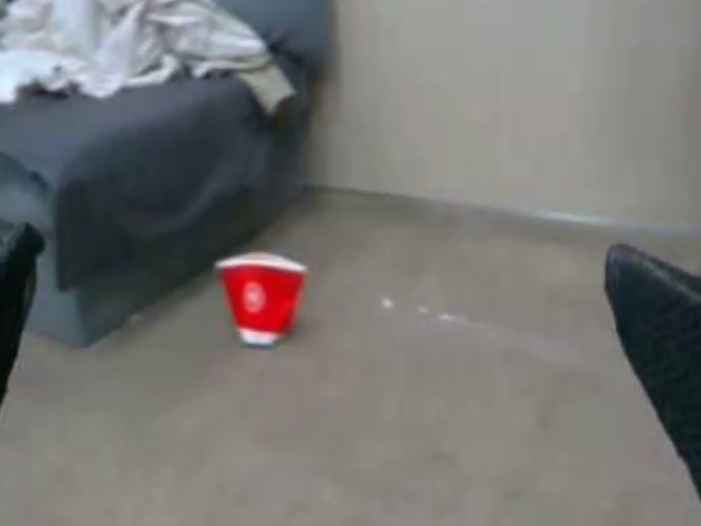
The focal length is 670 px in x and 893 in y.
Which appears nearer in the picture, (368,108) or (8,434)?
(8,434)

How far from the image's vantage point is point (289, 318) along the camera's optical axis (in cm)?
110.3

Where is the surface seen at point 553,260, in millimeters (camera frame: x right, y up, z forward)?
(373, 1, 1295)

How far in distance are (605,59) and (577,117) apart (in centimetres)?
9.7

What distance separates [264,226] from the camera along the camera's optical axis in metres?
1.496

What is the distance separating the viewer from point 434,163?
5.054 feet

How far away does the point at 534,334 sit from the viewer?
108.4 cm

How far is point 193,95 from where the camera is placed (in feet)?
4.162

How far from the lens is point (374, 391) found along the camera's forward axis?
983 millimetres

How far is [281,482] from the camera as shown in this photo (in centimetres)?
82.6

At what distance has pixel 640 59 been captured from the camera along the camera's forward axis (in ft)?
4.285

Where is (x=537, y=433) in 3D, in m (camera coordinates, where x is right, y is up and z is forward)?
(0.237, -0.167, 0.889)

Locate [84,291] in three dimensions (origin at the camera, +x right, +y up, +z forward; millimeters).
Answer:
(-453, -37, 1085)

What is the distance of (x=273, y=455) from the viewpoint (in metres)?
0.867

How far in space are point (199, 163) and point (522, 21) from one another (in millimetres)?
676

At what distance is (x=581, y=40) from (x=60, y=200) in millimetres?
985

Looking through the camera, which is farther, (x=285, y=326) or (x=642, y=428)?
(x=285, y=326)

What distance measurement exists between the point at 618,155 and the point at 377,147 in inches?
20.20

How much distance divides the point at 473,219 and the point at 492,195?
0.219 feet

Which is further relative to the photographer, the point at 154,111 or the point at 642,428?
the point at 154,111

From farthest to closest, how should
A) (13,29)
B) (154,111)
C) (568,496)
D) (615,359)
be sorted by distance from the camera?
(13,29)
(154,111)
(615,359)
(568,496)

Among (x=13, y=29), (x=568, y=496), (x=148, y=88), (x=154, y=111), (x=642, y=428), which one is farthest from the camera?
(x=13, y=29)

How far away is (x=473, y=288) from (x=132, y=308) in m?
0.619
